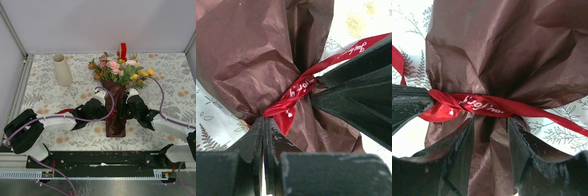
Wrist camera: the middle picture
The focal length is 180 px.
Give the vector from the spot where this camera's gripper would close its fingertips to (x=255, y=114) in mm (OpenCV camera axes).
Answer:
(-10, -6, 4)

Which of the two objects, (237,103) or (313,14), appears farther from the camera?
(313,14)

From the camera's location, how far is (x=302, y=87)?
16.6 centimetres

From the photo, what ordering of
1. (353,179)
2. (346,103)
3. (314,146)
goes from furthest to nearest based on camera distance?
(314,146), (346,103), (353,179)

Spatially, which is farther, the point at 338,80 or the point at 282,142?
the point at 338,80

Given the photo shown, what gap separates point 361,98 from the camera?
5.20 inches

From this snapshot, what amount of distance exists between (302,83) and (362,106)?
0.182 ft

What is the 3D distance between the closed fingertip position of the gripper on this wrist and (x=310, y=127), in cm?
4.8

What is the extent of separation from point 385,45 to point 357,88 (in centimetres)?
4.3

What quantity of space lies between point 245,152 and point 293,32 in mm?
150

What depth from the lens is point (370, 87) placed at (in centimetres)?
11.9

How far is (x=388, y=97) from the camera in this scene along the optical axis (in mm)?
119

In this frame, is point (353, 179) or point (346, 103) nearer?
point (353, 179)

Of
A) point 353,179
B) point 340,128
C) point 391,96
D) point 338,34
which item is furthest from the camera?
point 338,34

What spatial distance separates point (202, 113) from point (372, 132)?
0.159m

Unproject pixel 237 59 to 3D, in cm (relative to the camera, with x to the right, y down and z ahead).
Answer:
(-4.4, -3.1, 13.4)

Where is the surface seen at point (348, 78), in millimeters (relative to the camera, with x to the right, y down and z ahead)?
(50, -18, 172)

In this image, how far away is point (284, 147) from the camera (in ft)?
0.272

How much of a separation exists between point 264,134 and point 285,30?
0.091 metres

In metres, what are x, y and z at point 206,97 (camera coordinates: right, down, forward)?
(-0.094, -0.001, 0.176)

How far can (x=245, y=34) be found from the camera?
136mm

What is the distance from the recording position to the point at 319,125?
0.199 meters

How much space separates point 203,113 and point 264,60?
0.089 m

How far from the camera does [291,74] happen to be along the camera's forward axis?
163 mm

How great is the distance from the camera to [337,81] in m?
0.179

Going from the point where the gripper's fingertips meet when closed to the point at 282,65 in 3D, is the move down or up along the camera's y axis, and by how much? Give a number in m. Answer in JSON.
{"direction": "up", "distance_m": 0.049}

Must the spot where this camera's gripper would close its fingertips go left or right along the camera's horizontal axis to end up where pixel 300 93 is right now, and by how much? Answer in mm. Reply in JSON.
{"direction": "right", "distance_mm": 29}
